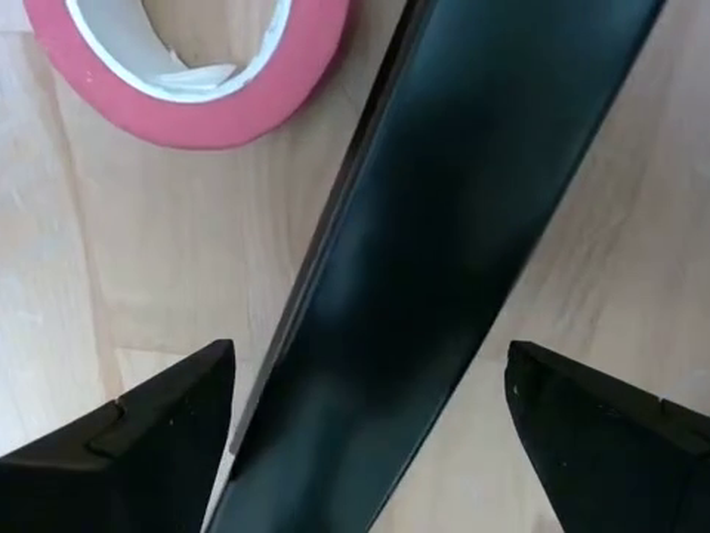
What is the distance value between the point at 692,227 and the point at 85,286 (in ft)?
0.541

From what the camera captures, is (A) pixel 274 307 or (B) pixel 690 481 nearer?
(B) pixel 690 481

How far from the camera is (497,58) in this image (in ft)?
0.229

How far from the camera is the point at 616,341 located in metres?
0.133

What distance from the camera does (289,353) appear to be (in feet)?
0.281

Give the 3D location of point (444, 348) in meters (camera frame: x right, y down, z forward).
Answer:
(0.016, 0.014, 0.085)

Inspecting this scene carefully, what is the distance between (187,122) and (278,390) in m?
0.055

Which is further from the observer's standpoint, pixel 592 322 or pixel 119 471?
pixel 592 322

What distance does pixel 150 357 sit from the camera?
15.3cm

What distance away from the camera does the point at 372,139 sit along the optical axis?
74 mm

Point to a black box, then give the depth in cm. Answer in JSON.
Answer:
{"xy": [438, 253], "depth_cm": 7.9}

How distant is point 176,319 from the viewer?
144 mm

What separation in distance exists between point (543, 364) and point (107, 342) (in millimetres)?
131

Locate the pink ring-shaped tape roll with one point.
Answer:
(188,67)

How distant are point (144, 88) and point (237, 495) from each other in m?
0.084

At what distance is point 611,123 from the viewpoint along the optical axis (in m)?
0.108

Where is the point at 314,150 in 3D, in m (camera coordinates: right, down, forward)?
(-0.010, -0.028, 0.116)

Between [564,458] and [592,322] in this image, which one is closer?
[564,458]

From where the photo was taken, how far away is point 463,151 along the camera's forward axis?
7.4cm
